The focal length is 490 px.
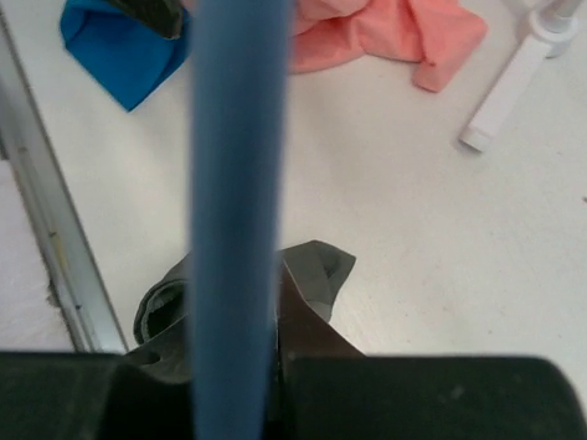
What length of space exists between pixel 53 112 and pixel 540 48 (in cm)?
53.1

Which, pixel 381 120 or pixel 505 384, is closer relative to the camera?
pixel 505 384

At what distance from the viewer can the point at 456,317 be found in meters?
0.471

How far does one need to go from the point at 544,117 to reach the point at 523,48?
79 millimetres

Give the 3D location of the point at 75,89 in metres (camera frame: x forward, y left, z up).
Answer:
(0.506, 0.232, 0.138)

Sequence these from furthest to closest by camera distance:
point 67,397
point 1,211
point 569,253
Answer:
1. point 569,253
2. point 1,211
3. point 67,397

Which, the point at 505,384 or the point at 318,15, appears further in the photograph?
the point at 318,15

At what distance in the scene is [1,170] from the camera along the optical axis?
47.5 cm

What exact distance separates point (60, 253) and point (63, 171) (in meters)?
0.083

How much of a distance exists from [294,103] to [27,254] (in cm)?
30.6

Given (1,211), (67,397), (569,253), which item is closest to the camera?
(67,397)

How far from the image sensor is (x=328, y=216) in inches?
19.28

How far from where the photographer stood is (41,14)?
0.526 metres

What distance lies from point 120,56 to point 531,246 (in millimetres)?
470

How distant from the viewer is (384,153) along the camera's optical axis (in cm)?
51.3

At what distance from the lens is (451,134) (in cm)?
52.4

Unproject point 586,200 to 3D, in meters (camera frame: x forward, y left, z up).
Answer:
(0.515, -0.309, 0.021)

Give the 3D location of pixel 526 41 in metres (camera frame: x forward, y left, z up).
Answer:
(0.538, -0.259, 0.199)

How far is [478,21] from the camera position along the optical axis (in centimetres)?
51.4

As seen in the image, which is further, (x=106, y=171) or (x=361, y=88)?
(x=361, y=88)

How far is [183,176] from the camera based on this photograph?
49.1 centimetres

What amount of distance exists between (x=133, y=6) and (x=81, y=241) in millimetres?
351

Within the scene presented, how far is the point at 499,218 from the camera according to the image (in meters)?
0.502
